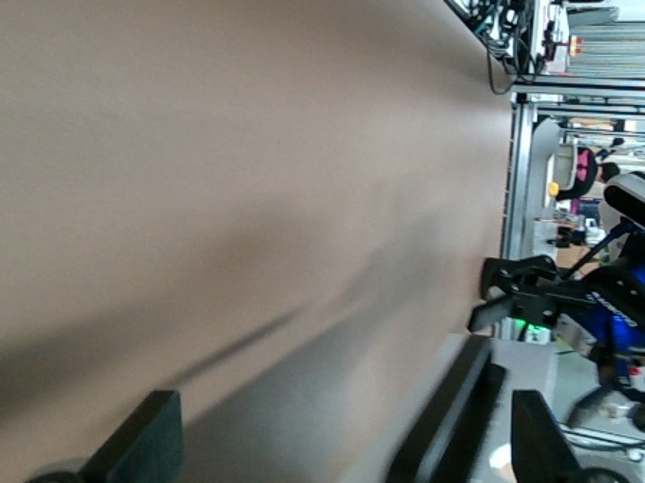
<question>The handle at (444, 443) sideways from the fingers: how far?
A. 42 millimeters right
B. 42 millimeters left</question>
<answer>A.</answer>
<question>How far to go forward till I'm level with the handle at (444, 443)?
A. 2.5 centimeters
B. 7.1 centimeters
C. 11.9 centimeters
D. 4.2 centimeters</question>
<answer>C.</answer>
